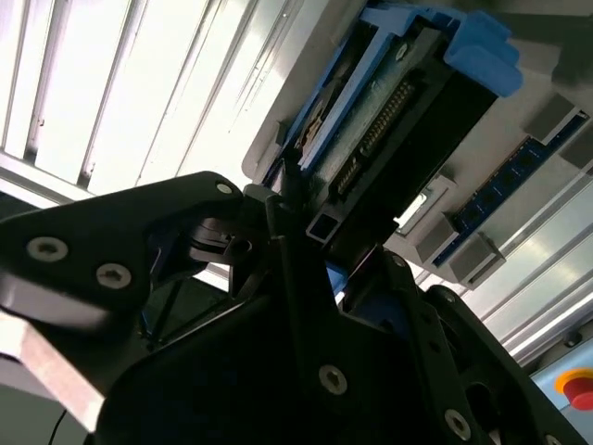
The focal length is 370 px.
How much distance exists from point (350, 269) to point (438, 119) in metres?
0.05

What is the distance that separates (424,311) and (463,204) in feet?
0.66

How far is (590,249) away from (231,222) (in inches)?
12.84

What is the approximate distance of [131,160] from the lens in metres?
0.27

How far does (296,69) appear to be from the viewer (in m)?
0.23

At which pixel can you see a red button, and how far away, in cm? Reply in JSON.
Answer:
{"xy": [576, 384], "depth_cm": 32.1}

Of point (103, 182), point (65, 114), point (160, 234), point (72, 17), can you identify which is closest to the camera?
point (160, 234)

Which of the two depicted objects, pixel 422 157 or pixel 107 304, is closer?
pixel 107 304

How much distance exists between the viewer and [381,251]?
122 millimetres

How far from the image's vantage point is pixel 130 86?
243 mm

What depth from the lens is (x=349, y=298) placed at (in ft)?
0.41

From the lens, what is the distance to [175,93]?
245 millimetres

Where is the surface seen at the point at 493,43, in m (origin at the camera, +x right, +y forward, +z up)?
(0.048, 0.087, 0.042)

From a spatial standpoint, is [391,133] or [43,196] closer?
[391,133]

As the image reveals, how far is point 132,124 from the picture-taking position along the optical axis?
257 millimetres

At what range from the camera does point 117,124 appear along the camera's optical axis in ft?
0.84

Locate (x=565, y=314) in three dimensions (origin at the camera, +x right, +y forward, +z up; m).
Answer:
(0.252, 0.338, -0.087)

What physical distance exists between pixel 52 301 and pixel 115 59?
22.2 centimetres
